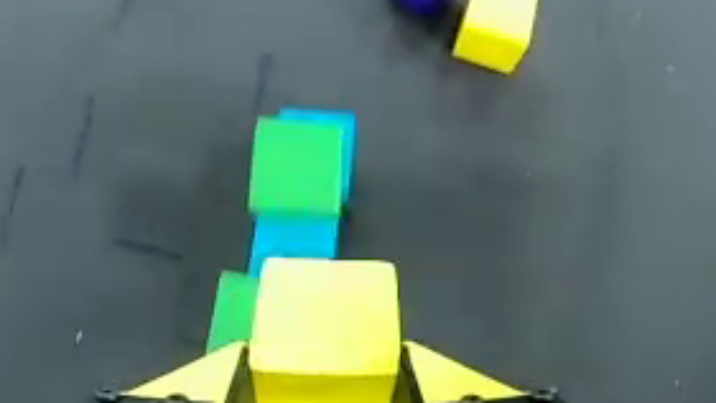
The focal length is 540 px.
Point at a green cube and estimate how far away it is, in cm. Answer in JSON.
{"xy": [294, 179], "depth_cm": 17.6}
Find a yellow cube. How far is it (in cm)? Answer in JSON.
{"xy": [324, 353], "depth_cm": 10.1}
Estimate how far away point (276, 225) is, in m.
0.200
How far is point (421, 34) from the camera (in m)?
0.257
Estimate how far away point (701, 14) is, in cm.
26.0
